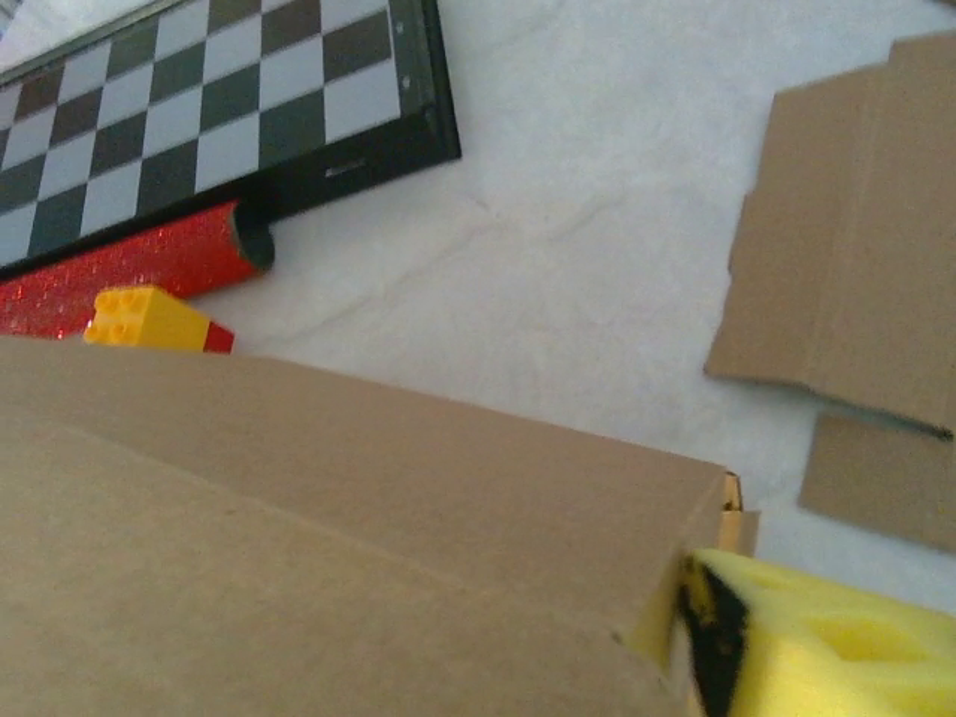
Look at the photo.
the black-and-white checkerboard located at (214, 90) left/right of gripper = left
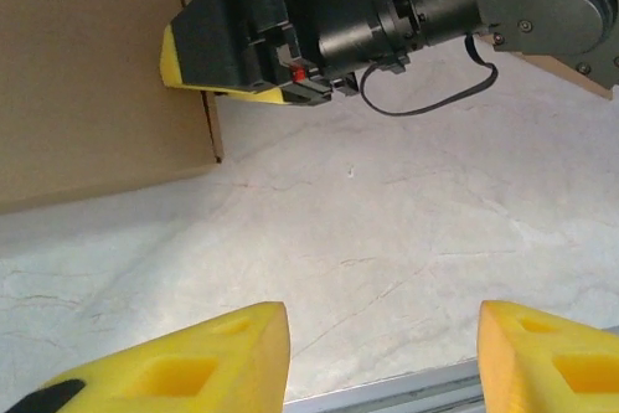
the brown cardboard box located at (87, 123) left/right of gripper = left
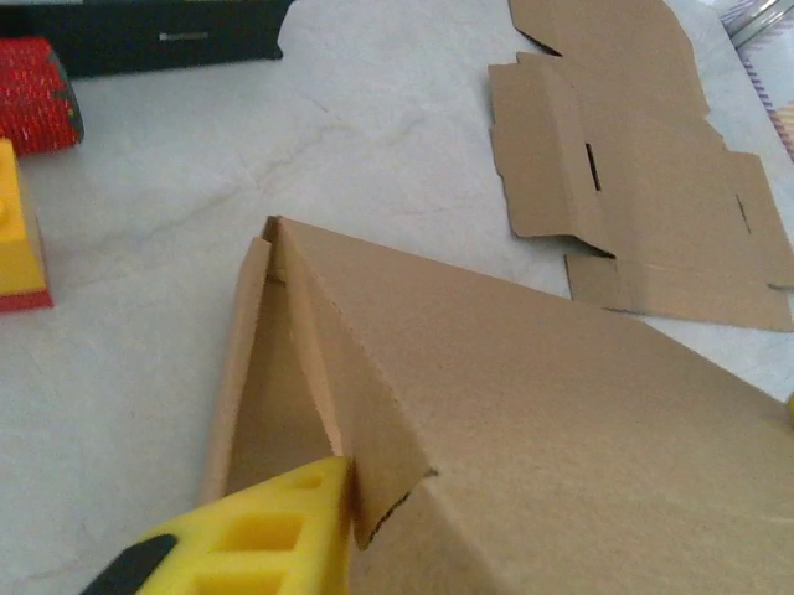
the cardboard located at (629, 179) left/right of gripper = right
